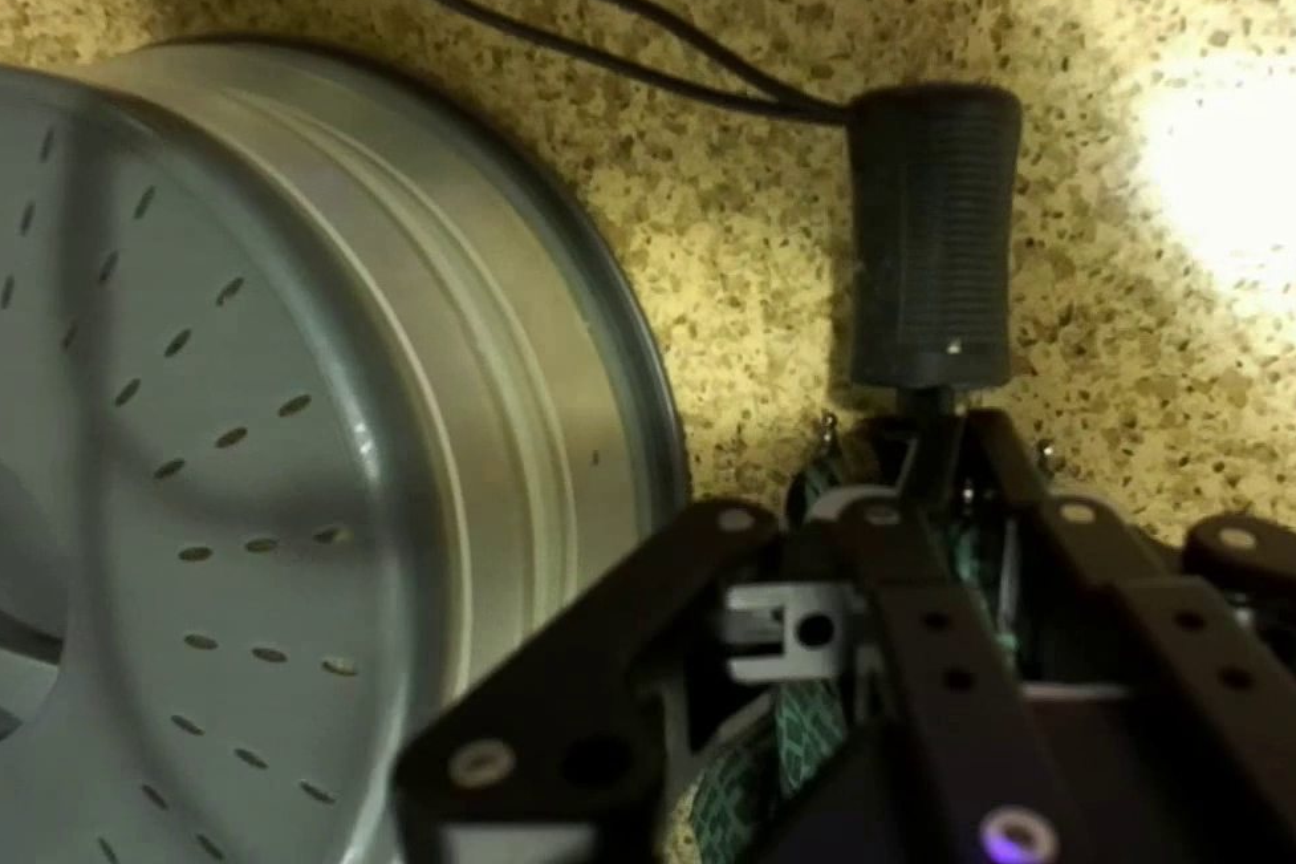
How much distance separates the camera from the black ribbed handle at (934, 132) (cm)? Roughly 16.5 cm.
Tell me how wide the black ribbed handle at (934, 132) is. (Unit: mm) Something like 27 mm.
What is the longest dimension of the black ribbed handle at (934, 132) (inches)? That's around 2.0 in.
